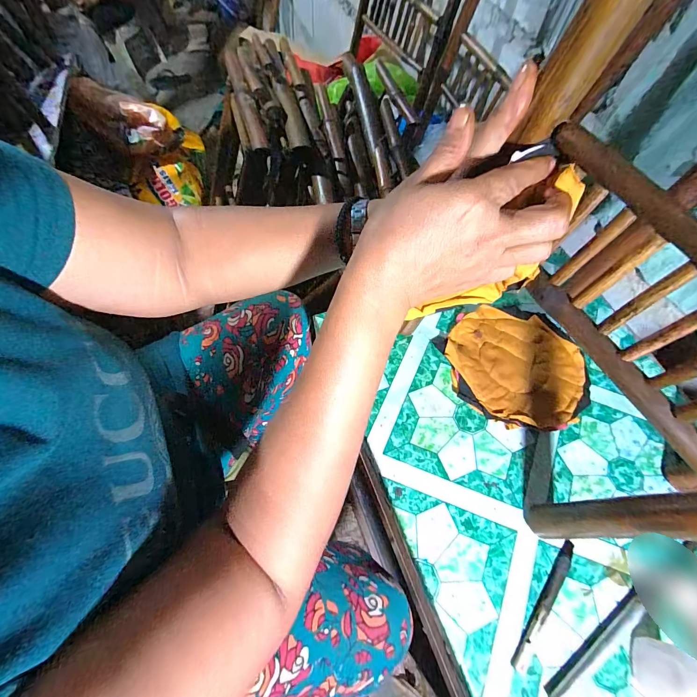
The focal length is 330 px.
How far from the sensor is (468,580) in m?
0.34

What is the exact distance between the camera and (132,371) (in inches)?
10.42

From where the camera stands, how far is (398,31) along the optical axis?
69.3 centimetres

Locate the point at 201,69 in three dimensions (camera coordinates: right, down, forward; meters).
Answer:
(-0.849, -1.607, 1.933)

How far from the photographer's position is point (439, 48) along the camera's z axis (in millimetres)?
640

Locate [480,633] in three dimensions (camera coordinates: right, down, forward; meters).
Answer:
(0.126, 0.272, 0.319)

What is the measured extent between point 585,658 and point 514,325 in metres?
0.35

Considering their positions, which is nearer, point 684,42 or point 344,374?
point 344,374

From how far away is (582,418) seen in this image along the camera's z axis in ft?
1.36

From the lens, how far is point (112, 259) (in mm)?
256

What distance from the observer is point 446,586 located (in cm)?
33.4

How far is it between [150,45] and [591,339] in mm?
2640

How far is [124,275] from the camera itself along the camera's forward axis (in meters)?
0.27

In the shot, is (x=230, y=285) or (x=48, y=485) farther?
(x=230, y=285)

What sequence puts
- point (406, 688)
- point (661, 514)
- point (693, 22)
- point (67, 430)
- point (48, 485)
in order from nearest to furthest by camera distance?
1. point (48, 485)
2. point (67, 430)
3. point (661, 514)
4. point (693, 22)
5. point (406, 688)

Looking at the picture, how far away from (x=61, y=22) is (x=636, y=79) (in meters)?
1.48

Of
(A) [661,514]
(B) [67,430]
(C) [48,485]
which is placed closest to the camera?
(C) [48,485]

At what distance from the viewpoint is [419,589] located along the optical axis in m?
0.40

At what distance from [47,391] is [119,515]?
0.08m

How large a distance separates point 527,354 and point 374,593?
1.194 feet

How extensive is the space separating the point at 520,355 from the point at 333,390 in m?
0.32

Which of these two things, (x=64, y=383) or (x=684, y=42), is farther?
(x=684, y=42)

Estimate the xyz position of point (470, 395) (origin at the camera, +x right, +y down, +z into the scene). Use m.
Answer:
(0.150, 0.057, 0.410)
